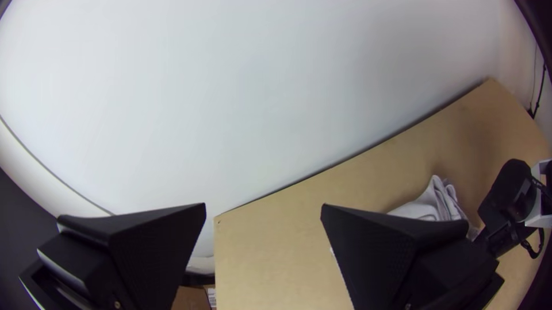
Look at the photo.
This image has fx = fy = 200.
From the viewpoint of this photo, the shirt near column 426, row 207 is 32 cm away.
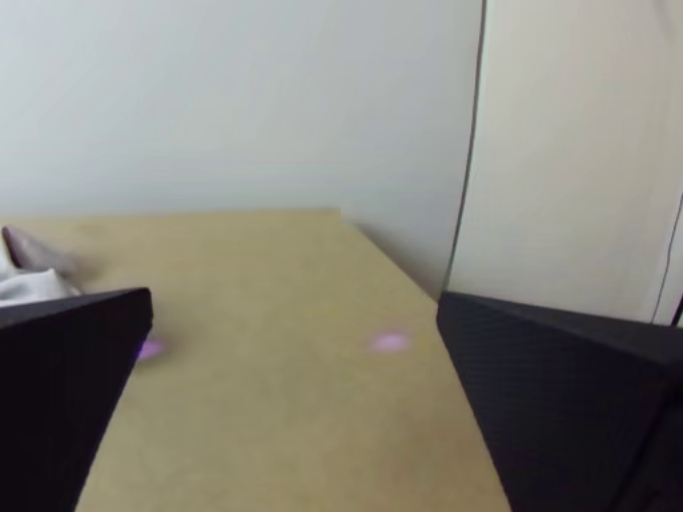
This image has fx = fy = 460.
From the viewpoint of this photo, the surface at column 223, row 420 is 25 cm away.
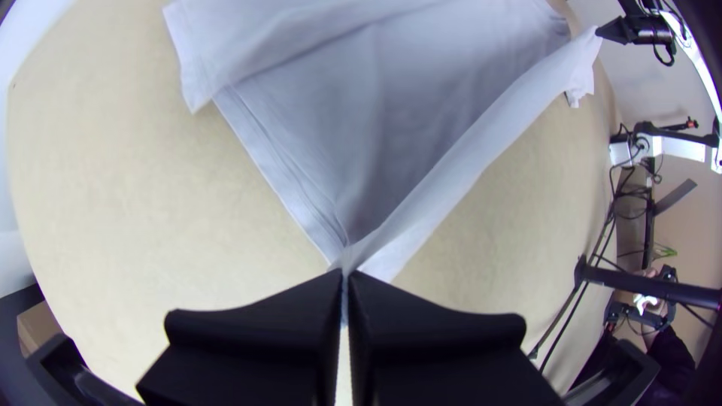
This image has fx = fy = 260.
From the viewpoint of this photo, the cloth near column 444, row 188 is 21 cm away.
